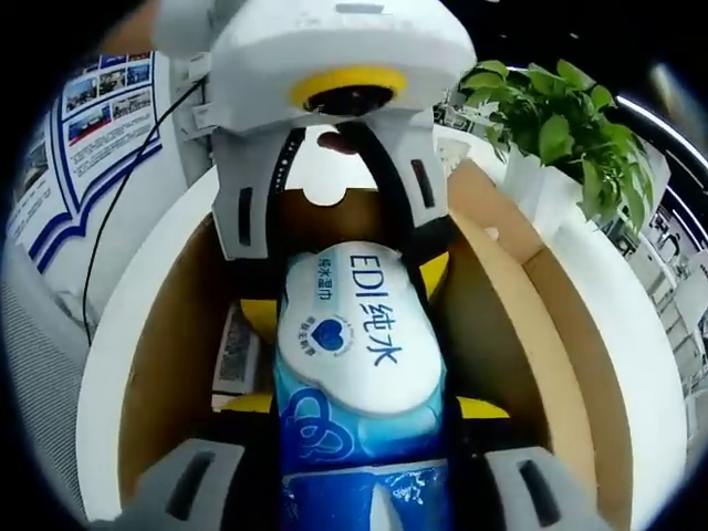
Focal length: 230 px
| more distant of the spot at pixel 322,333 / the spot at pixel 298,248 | spot at pixel 298,248 |
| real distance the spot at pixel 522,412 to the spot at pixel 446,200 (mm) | 106 |
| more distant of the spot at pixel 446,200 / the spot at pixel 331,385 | spot at pixel 446,200 |
